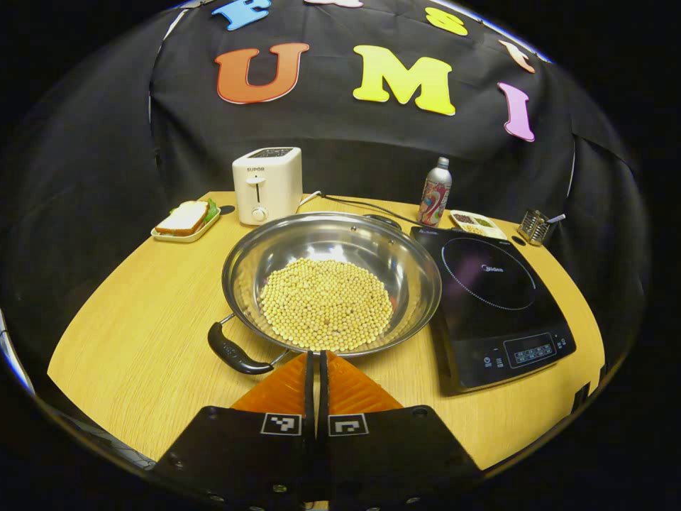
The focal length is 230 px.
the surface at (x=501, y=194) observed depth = 0.70 m.
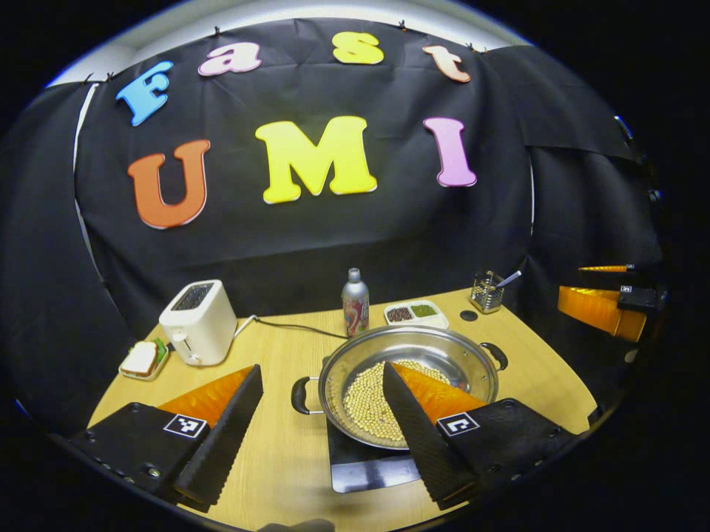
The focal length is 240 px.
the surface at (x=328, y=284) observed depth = 0.77 m.
